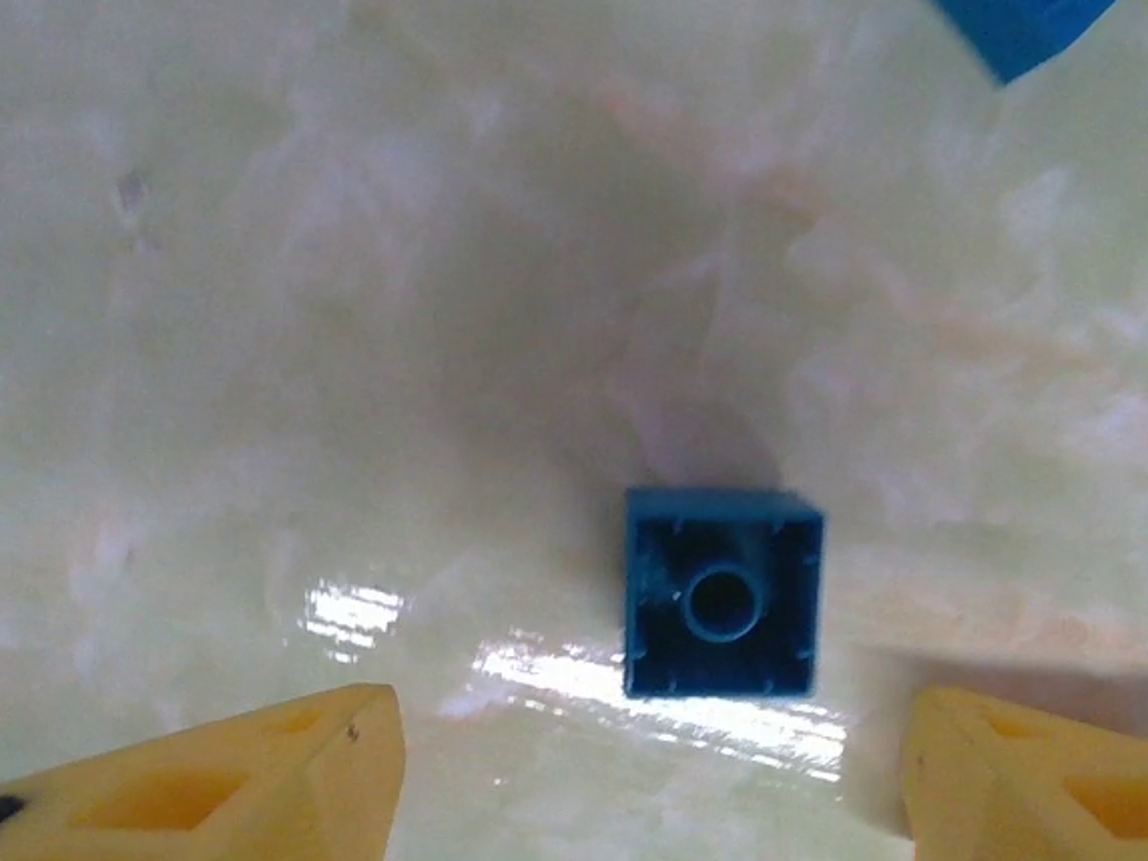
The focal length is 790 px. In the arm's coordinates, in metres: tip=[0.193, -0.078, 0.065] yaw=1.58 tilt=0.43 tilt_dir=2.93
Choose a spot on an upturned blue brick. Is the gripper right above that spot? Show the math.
Upturned blue brick: at (723, 593)
Spot straight below the gripper: (630, 587)
Error right in the picture: about 0.016 m
Error up in the picture: about -0.002 m
Picture right, in the arm's axes = (cos(yaw), sin(yaw)) = (cos(1.58), sin(1.58)) = (-0.009, 1.000)
Picture up, in the arm's axes = (-sin(yaw), cos(yaw)) = (-1.000, -0.009)
Move = error right * picture right + error up * picture up = 0.016 * (-0.009, 1.000) + (-0.002) * (-1.000, -0.009) = (0.002, 0.016) m
Target = tip + move = (0.193, -0.078) + (0.002, 0.016) = (0.195, -0.062) m
Length of the move = sqrt(0.002^2 + 0.016^2) = 0.016 m
Lined up (within 0.02 m)? 0.016 < 0.02, so yes
